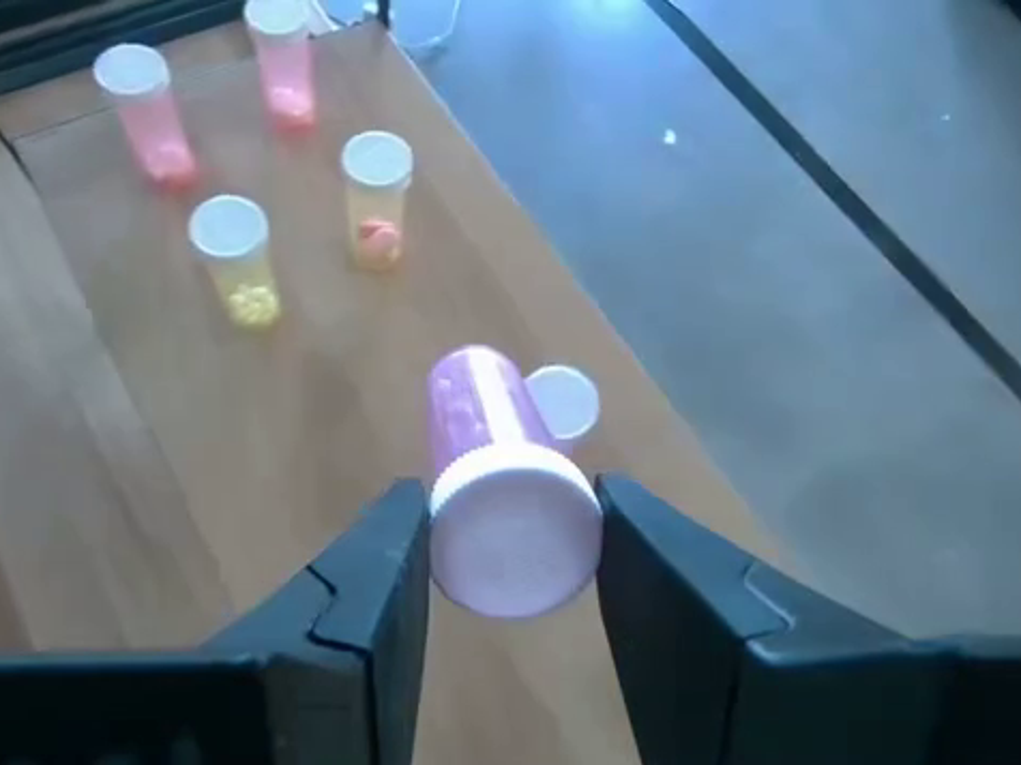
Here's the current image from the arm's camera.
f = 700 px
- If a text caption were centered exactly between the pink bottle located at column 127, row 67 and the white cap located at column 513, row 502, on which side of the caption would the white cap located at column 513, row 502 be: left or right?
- Right.
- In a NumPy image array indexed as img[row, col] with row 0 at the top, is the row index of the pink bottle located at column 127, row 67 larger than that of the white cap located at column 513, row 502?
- No.
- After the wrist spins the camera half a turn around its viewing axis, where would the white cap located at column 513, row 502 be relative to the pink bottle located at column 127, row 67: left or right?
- Left.
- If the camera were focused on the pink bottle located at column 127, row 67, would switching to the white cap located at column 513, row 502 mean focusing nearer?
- Yes.
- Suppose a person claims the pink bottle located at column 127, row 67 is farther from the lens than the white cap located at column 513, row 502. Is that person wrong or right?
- Right.
